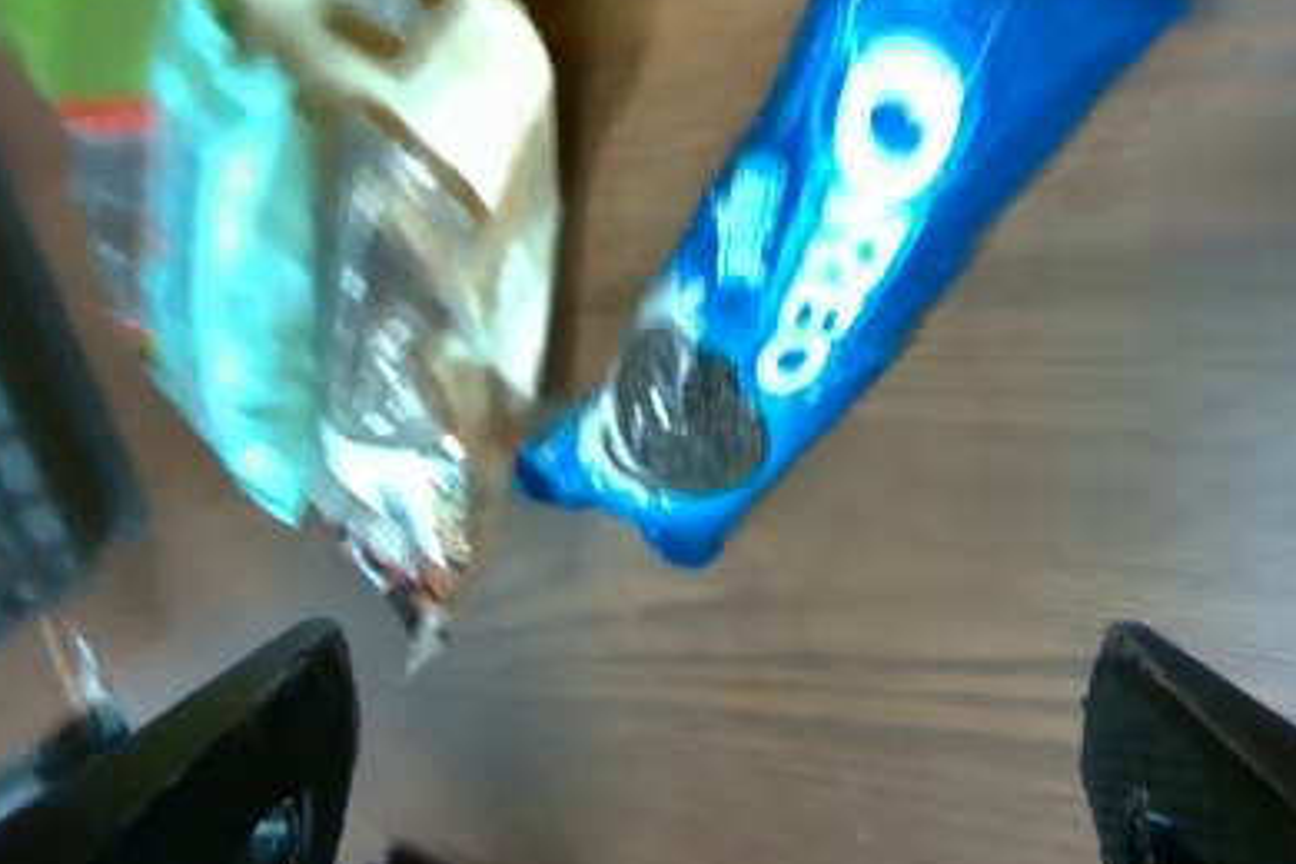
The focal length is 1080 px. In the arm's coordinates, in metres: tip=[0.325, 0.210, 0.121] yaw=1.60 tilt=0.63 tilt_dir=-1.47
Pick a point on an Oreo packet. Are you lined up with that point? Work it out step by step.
Oreo packet: at (985, 8)
Going straight down, the gripper lands at: (1160, 209)
Offset right in the image: about -0.025 m
Offset up in the image: about 0.037 m
Image right, in the arm's axes = (cos(yaw), sin(yaw)) = (cos(1.60), sin(1.60)) = (-0.029, 1.000)
Image up, in the arm's axes = (-sin(yaw), cos(yaw)) = (-1.000, -0.029)
Move = offset right * image right + offset up * image up = -0.025 * (-0.029, 1.000) + 0.037 * (-1.000, -0.029) = (-0.036, -0.026) m
Target = tip + move = (0.325, 0.210) + (-0.036, -0.026) = (0.289, 0.184) m
Distance to move = sqrt((-0.036)^2 + (-0.026)^2) = 0.044 m
Lined up (within 0.02 m)? 0.044 >= 0.02, so no
